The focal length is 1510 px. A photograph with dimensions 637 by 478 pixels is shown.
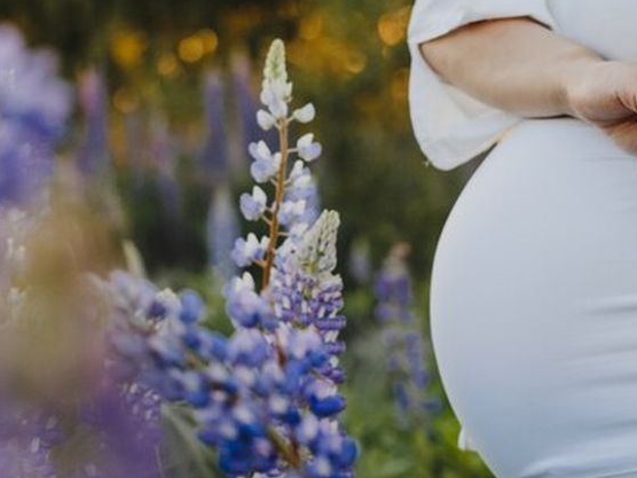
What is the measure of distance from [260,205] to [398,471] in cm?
187

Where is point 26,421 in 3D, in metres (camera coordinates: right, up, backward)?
(-0.20, -0.13, -1.07)

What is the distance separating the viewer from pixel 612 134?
161cm

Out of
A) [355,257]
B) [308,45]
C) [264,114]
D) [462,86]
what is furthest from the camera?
[308,45]

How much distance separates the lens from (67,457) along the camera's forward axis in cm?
112

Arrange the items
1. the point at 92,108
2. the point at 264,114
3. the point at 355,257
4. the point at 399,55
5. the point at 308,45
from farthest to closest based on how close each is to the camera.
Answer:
the point at 308,45
the point at 399,55
the point at 92,108
the point at 355,257
the point at 264,114

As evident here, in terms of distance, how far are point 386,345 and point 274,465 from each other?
2791mm

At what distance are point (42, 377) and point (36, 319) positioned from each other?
0.04m

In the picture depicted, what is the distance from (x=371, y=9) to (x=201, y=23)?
27.9 ft

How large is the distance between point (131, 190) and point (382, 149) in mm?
1515

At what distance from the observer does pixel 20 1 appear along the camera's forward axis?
12714 millimetres

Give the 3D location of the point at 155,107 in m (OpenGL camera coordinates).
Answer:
(-0.95, 0.77, -8.92)

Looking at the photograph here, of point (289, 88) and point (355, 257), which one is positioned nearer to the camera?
point (289, 88)

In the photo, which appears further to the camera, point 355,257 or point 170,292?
point 355,257

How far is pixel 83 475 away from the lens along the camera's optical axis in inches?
43.8

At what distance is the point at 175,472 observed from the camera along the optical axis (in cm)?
164

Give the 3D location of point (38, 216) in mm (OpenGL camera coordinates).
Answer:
(-210, 17, -1156)

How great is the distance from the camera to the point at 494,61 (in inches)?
73.6

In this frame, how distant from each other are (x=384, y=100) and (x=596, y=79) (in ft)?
25.4

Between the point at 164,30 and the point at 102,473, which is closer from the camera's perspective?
the point at 102,473

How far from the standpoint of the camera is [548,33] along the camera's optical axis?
1.80 meters

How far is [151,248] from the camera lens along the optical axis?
6.33 m

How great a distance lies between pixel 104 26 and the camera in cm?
1176
